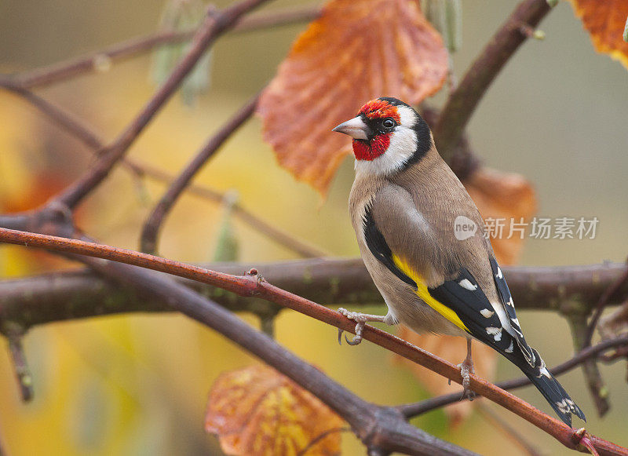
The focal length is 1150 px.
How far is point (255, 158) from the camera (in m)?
0.54
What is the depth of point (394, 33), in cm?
39.4
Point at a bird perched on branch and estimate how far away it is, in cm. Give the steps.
Pixel: (432, 246)
Opposite edges: (357, 116), (569, 424)
Size in pixels = √((569 − 357)² + (424 − 116)²) = 374 px
Real size ≈ 12.0 cm
Distance = focal length × real size ÷ size in pixels = 1150 × 12.0 ÷ 374 = 36.9 cm
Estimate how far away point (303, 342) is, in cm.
49.4
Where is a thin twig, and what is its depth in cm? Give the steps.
Pixel: (190, 173)
Opposite edges: (140, 243), (257, 94)
Size in pixels = √((257 − 140)² + (243 − 94)²) = 189 px
Real size ≈ 7.0 cm
Distance = focal length × real size ÷ size in pixels = 1150 × 7.0 ÷ 189 = 42.6 cm
